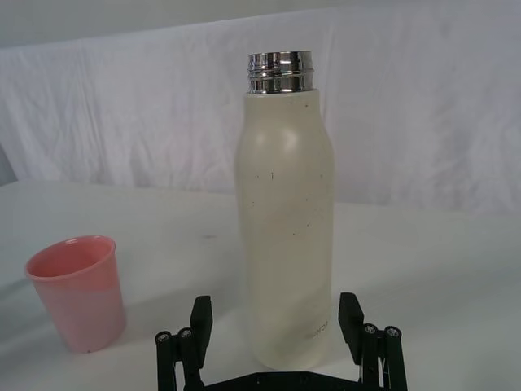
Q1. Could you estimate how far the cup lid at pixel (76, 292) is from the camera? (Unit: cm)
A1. Looks like 24.7 centimeters.

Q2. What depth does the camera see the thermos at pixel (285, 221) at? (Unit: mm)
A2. It's roughly 191 millimeters from the lens.

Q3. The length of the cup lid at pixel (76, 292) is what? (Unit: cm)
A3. About 9.9 centimeters, I think.

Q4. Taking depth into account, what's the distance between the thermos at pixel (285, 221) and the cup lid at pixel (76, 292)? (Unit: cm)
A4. I get 17.8 centimeters.

